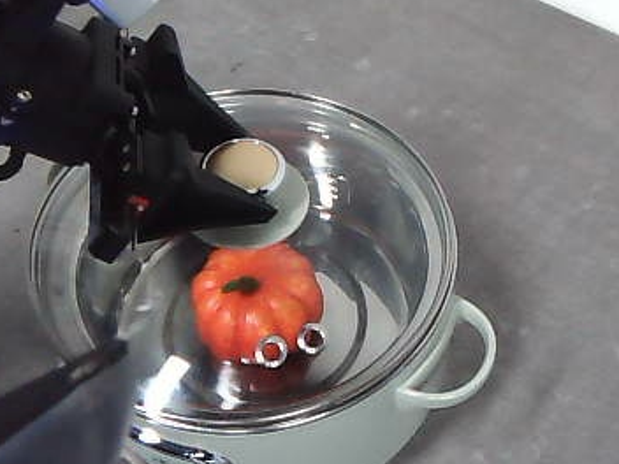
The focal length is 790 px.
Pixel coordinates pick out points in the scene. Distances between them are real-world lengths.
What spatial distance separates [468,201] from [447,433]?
0.21 meters

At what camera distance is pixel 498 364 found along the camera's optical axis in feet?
1.86

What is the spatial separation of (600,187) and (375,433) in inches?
13.39

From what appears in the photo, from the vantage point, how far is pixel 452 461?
52.4cm

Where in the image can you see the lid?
(347, 203)

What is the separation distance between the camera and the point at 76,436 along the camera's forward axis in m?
0.11

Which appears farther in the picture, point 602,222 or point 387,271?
point 602,222

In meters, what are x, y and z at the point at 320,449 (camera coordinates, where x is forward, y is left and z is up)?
(0.431, -0.007, -0.116)

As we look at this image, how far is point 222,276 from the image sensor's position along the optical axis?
49.5 centimetres

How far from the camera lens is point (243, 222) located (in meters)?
0.43

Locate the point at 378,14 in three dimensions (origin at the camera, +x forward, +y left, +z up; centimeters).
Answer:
(81.0, -7.1, 22.5)

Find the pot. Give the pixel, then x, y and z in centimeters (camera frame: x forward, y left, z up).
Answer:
(347,440), at (43.5, -2.1, -11.3)

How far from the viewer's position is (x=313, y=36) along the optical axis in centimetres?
79.1

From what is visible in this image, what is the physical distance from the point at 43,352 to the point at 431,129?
0.36m

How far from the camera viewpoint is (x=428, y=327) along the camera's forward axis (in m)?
0.44

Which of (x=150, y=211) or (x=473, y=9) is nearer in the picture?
(x=150, y=211)

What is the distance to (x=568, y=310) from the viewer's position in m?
0.59

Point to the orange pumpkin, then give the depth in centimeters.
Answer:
(255, 296), 48.7 centimeters

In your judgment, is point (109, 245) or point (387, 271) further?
point (387, 271)

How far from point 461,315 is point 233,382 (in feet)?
0.51
